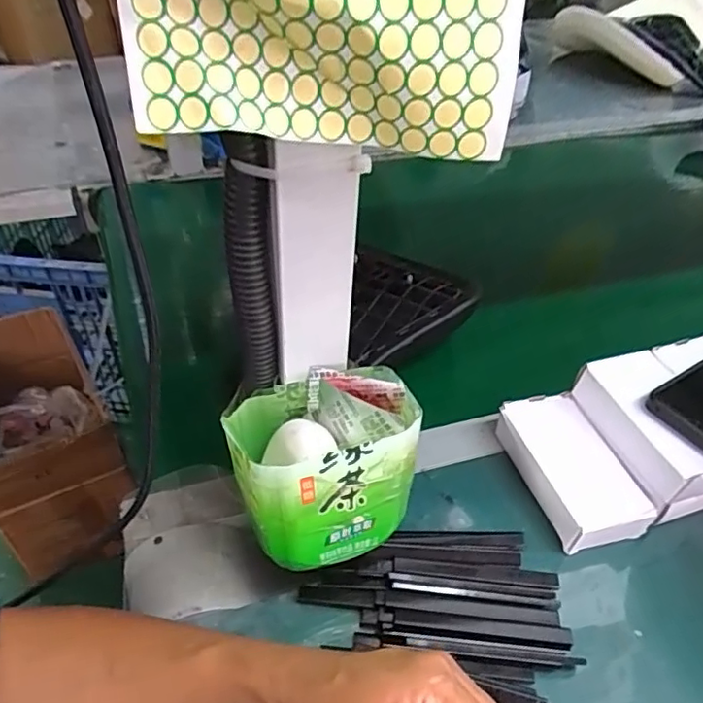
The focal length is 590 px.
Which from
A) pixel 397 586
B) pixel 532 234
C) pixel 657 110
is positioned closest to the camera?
pixel 397 586

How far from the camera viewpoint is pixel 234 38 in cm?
24.5

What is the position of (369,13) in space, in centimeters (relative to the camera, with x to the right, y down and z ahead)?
(0.5, -11.1, 22.8)

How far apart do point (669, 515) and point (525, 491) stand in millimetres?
106

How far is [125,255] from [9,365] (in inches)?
23.72

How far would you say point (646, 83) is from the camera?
4.506ft

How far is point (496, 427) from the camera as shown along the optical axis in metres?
0.51

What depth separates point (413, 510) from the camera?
435mm

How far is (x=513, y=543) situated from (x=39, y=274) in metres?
1.22

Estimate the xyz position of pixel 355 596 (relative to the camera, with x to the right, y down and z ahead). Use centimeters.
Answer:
(0.3, 16.6, 37.3)

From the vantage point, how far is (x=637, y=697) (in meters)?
0.34

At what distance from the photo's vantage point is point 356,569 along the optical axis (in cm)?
38.8

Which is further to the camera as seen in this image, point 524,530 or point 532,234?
point 532,234

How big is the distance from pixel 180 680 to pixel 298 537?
9.9 centimetres

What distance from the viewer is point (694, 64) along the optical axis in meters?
1.30

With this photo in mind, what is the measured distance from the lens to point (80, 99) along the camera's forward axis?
1.09m

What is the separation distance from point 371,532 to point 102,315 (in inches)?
47.10

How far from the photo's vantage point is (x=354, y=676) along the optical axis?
0.850 ft

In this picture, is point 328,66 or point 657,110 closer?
point 328,66

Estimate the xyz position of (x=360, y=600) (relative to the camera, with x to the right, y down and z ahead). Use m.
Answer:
(0.006, 0.168, 0.371)

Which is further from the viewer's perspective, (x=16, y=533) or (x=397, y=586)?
(x=16, y=533)

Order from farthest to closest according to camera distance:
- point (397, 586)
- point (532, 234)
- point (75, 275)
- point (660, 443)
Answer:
point (75, 275) > point (532, 234) > point (660, 443) > point (397, 586)

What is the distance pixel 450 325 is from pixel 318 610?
27.9 cm
